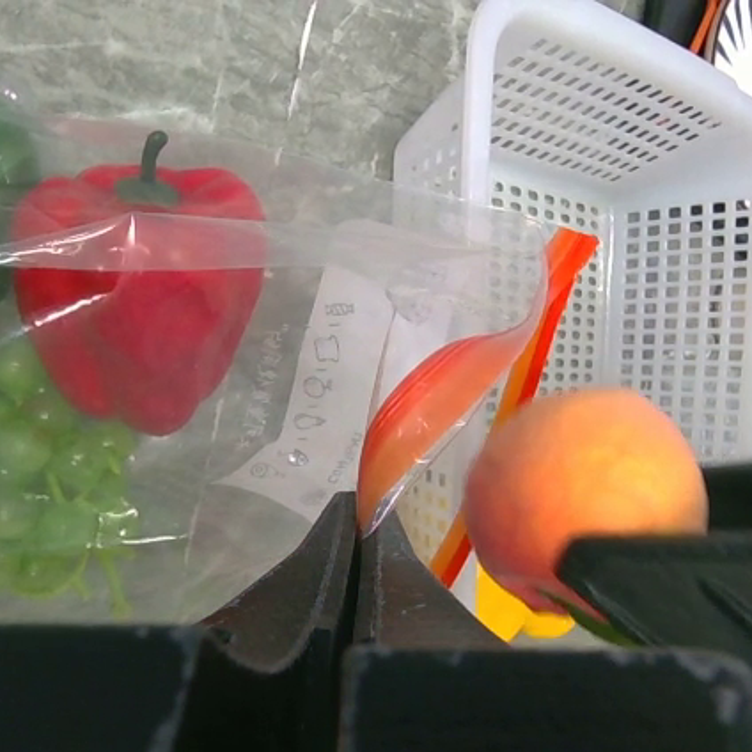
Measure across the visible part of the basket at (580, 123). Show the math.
Physical span: about 18.5 cm
Opposite edges: (548, 359), (710, 67)
Apparent span = sqrt((710 - 548)^2 + (359 - 67)^2) = 334 px
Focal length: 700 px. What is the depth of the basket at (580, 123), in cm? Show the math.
Distance from the camera = focal length * physical span / apparent span = 700 * 18.5 / 334 = 38.8 cm
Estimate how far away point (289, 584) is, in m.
0.095
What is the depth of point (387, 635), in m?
0.077
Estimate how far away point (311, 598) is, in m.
0.090
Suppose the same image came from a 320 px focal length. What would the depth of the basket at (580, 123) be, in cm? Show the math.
Distance from the camera = focal length * physical span / apparent span = 320 * 18.5 / 334 = 17.7 cm
